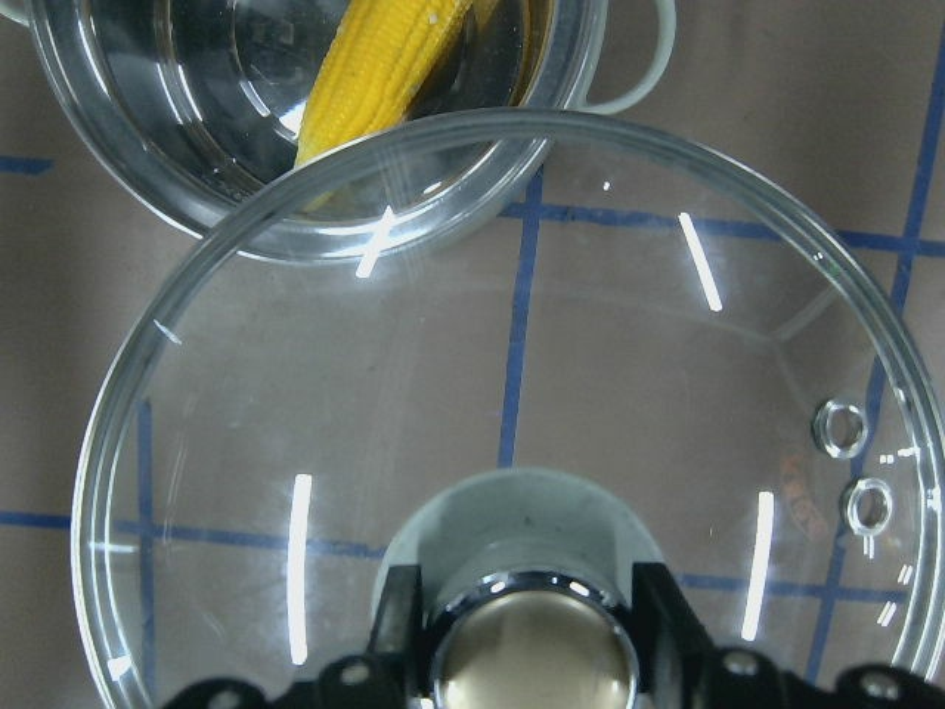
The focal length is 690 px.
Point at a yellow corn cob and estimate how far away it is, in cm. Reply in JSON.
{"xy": [389, 43], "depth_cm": 32.0}
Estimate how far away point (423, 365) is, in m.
0.45
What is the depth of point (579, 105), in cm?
29.9
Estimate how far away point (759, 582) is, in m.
0.48
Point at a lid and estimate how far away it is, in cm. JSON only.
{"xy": [657, 333], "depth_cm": 44.3}
